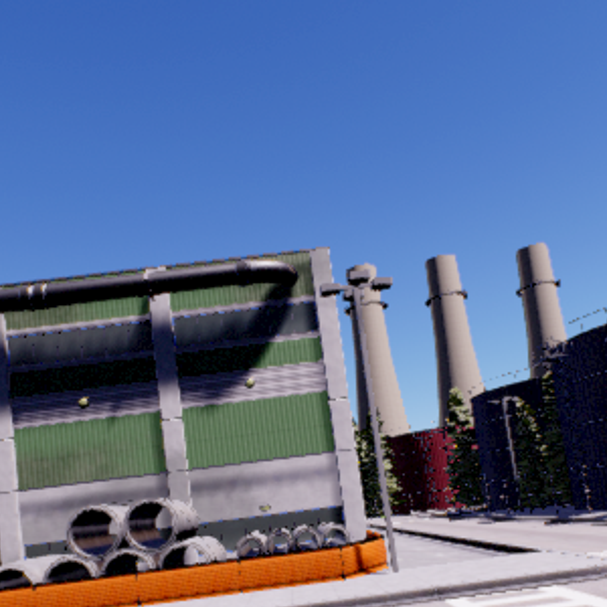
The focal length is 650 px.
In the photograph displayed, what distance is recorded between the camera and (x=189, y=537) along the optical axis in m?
26.1

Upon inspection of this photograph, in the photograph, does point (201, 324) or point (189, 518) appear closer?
point (189, 518)

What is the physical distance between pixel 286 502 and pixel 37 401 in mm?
12827

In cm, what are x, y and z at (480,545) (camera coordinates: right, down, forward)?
(809, 1105, 2799)

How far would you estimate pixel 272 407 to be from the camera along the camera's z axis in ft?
100

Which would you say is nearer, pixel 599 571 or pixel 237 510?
pixel 599 571

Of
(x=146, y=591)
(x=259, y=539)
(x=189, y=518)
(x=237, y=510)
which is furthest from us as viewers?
(x=237, y=510)

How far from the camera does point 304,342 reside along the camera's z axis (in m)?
31.7

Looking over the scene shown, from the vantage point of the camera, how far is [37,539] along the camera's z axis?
93.0 ft

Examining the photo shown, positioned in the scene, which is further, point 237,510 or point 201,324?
point 201,324

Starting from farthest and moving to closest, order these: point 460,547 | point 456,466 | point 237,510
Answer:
point 456,466 → point 460,547 → point 237,510

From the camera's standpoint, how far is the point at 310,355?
103ft

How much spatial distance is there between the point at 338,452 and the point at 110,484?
10.9 meters

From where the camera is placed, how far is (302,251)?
32977 mm

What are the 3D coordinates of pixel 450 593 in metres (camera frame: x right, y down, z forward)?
(3.79, 7.46, 15.52)

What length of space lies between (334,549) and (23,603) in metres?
10.2

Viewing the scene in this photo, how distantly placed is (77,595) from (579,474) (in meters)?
37.4

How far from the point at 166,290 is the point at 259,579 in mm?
15454

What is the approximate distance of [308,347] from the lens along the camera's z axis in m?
31.6

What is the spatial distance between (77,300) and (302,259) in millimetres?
10859

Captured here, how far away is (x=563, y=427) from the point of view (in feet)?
159

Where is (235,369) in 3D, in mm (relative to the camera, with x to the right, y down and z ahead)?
(-3277, 3344, 31166)

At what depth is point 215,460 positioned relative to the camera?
29.7 meters
